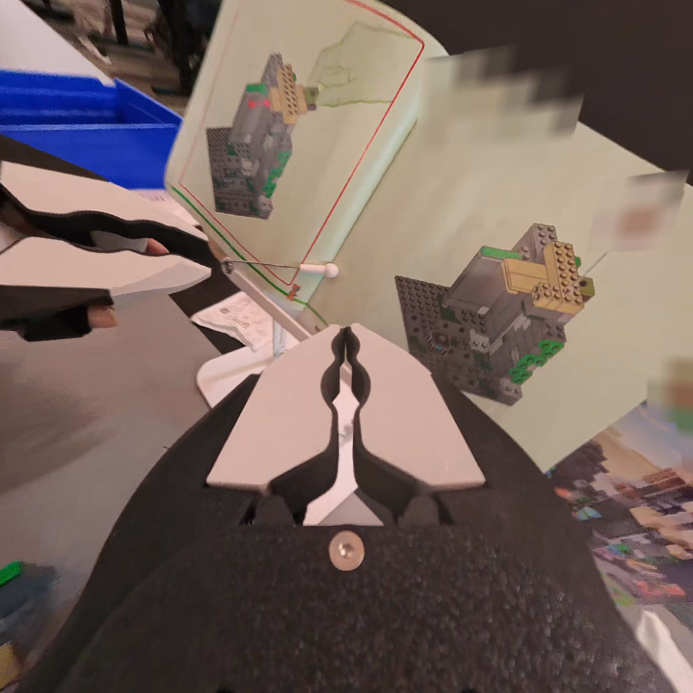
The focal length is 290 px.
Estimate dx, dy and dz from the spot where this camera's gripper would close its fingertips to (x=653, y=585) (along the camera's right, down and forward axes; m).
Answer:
(0.288, 0.233, 0.129)

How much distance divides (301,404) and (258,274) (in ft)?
0.552

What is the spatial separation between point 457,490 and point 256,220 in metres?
0.221

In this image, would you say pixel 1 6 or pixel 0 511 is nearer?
pixel 0 511

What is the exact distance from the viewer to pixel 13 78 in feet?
1.460

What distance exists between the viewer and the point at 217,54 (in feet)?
0.737

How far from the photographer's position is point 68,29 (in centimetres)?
266.0

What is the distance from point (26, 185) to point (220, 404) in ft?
0.541

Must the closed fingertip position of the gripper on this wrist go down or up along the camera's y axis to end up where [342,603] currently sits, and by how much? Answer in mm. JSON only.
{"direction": "down", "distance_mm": 47}

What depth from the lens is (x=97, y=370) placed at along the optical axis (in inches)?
12.62

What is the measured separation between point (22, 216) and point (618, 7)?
29.9cm

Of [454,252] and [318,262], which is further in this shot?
[318,262]

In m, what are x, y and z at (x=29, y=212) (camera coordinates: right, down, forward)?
(-0.154, -0.065, 0.141)

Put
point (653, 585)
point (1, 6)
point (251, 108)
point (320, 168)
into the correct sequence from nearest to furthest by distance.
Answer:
point (320, 168)
point (251, 108)
point (653, 585)
point (1, 6)

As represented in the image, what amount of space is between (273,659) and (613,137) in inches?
8.71

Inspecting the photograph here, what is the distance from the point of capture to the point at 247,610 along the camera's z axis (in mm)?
43

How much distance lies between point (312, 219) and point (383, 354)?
0.435 feet

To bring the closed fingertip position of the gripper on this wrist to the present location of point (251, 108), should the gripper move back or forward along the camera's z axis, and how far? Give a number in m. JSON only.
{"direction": "forward", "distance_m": 0.067}

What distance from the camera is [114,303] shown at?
0.159 meters

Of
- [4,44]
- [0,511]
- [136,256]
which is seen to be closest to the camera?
[136,256]

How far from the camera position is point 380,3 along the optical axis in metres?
0.156

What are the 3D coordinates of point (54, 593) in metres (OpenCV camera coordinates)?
(-0.215, 0.182, 0.214)

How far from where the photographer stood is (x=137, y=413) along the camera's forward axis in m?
0.308

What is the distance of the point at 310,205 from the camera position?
0.643 ft

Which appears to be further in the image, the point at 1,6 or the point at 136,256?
the point at 1,6

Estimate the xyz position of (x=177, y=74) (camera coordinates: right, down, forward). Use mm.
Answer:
(-1688, -2706, 2897)

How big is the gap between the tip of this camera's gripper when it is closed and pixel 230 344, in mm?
295
